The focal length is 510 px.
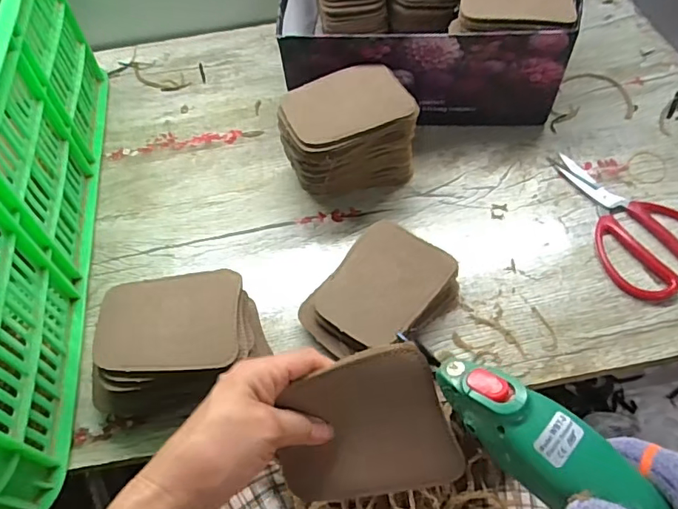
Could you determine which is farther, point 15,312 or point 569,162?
point 569,162

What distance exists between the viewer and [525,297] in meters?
0.480

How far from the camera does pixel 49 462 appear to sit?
1.312 ft

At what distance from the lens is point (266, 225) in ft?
1.822

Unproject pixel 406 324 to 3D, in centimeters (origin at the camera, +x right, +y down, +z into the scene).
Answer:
(5.8, 6.0, 43.6)

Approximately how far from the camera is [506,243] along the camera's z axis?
51.7cm

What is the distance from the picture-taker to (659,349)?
1.454 ft

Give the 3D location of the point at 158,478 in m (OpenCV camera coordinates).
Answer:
(-0.094, 0.117, 0.267)

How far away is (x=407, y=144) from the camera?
1.755 ft

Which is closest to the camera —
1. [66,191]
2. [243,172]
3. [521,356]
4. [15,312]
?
[15,312]

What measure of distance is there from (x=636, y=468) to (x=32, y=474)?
41.3 cm

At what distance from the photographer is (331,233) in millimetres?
539

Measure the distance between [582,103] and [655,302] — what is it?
281 millimetres

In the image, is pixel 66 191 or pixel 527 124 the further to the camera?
pixel 527 124

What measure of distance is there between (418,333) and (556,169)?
0.260m

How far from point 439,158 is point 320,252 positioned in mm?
186

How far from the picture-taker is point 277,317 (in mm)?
487

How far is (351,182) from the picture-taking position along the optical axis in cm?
54.8

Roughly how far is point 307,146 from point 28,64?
0.272 m

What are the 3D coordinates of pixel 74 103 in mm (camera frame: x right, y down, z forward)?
(-307, -175, 593)

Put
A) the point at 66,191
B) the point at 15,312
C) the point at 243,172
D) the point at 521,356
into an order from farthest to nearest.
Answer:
the point at 243,172 > the point at 66,191 > the point at 521,356 > the point at 15,312

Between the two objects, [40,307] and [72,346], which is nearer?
[40,307]

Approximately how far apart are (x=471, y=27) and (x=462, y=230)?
0.726 ft
